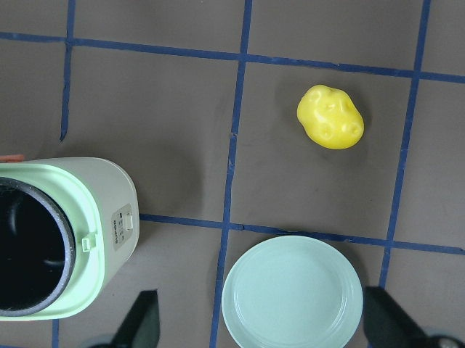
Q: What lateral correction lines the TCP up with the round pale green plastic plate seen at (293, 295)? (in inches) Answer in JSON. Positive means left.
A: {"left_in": -3}
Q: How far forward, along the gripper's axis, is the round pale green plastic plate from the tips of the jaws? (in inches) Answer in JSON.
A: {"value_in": 13}
